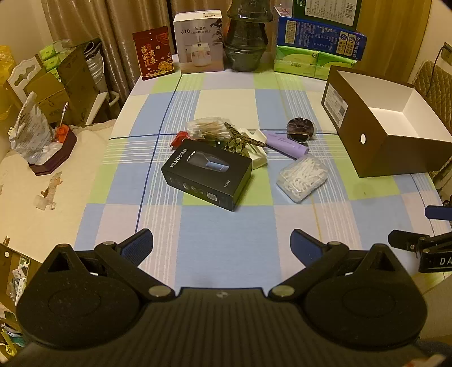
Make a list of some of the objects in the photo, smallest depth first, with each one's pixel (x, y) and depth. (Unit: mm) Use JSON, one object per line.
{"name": "black shaver box", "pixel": [218, 176], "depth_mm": 311}
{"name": "purple tube", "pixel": [280, 142], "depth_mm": 385}
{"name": "red paper packet", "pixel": [181, 135], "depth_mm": 395}
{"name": "blue cardboard box", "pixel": [292, 32], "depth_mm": 460}
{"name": "dark glass jar", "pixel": [246, 41], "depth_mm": 487}
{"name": "red paper packet", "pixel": [152, 48], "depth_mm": 496}
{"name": "green tissue pack", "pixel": [316, 64], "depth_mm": 521}
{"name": "brown open cardboard box", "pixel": [76, 86], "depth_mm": 914}

